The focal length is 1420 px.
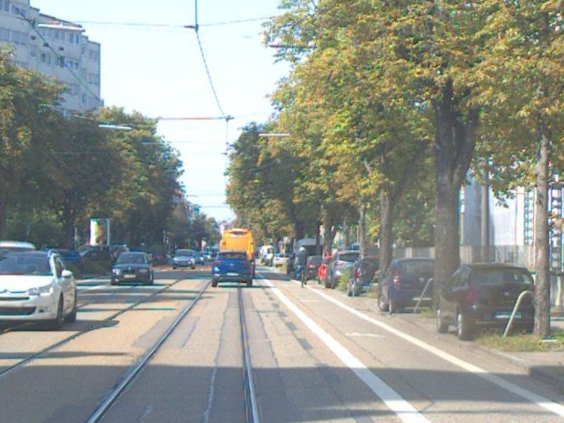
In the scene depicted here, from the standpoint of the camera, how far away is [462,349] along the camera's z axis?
2503cm

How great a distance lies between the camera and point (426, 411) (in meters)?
14.3

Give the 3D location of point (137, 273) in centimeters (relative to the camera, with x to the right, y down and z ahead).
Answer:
(-635, 264, 6267)

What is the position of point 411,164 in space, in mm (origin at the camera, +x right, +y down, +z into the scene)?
(4413, -1542, 48499)

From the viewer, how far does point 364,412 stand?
13762 mm

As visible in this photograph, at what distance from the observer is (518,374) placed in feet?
66.0

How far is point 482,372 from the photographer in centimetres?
1974

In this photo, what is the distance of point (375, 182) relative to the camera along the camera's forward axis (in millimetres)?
47929

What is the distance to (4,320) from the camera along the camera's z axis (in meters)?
27.4

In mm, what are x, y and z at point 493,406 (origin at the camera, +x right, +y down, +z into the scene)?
(2197, 1932, 14728)

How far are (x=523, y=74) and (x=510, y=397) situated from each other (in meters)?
7.11

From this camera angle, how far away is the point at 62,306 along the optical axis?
91.7 ft

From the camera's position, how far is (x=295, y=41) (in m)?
48.7
